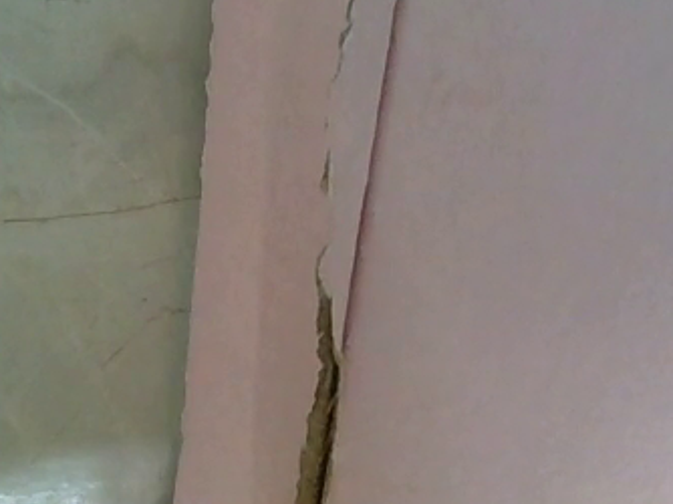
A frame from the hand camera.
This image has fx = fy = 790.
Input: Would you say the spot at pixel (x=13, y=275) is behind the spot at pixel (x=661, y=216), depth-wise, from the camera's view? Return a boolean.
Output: false
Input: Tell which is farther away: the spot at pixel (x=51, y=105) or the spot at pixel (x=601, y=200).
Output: the spot at pixel (x=601, y=200)
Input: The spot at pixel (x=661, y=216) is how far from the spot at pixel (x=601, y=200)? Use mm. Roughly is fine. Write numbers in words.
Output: sixteen millimetres
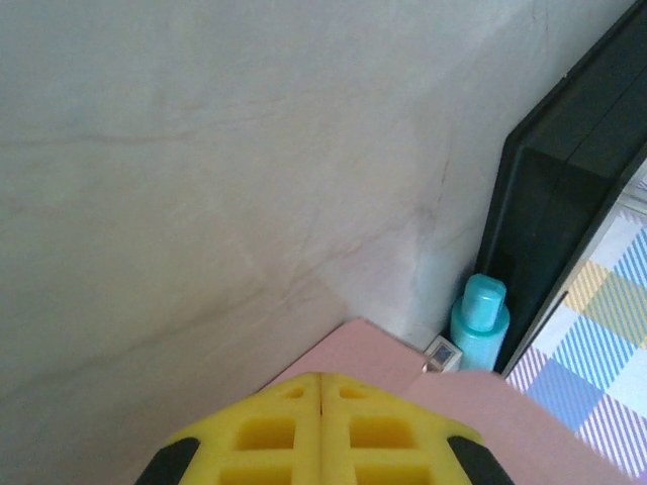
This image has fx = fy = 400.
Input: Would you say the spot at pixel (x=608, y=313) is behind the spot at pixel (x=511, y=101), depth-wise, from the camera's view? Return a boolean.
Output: true
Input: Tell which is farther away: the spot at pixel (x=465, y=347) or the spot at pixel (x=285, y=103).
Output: the spot at pixel (x=465, y=347)
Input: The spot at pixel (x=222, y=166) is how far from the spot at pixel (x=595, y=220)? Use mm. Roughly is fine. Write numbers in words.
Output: one hundred fifty-seven millimetres
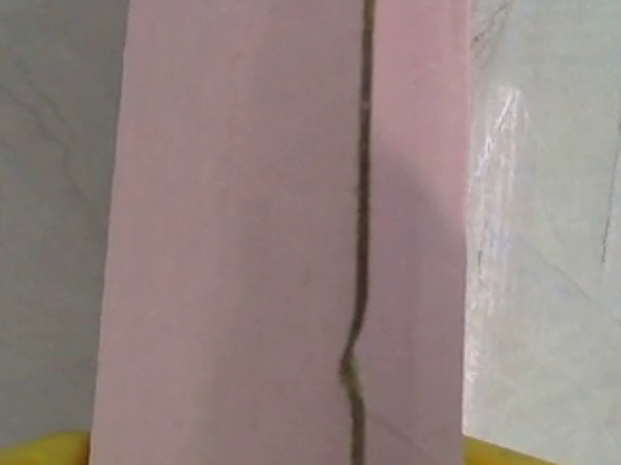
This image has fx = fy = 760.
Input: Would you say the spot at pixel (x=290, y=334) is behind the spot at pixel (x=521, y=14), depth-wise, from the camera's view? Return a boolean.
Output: false
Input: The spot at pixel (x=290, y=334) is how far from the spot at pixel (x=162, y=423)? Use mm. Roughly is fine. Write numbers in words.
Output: fifteen millimetres
